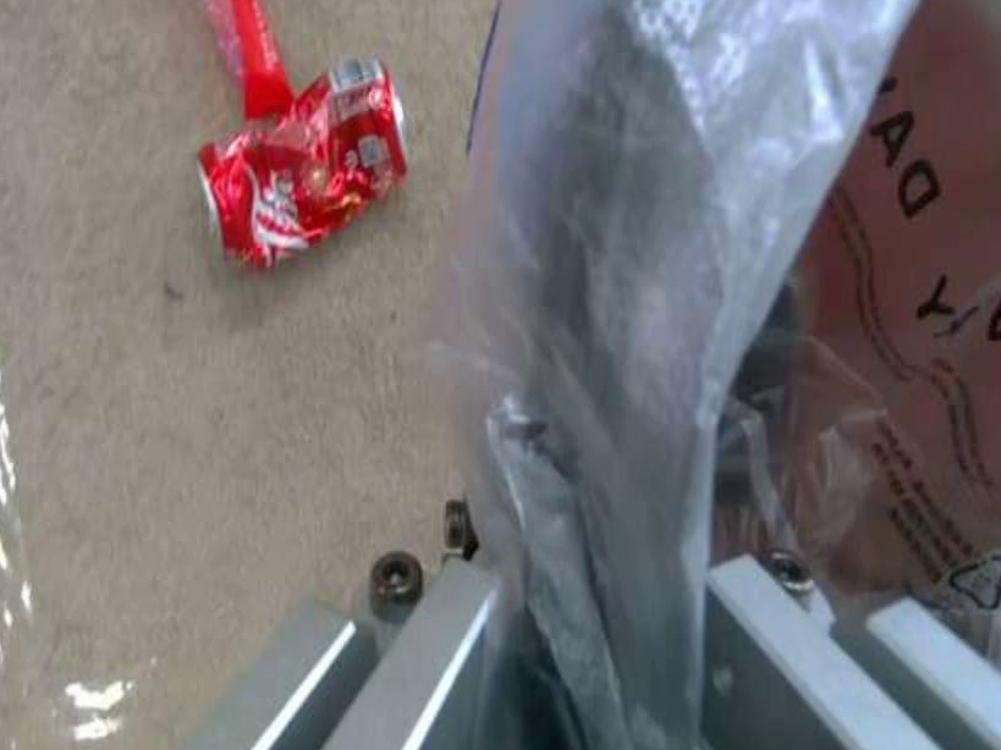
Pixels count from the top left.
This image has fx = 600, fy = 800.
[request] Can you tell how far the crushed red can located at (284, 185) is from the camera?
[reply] ~374 mm
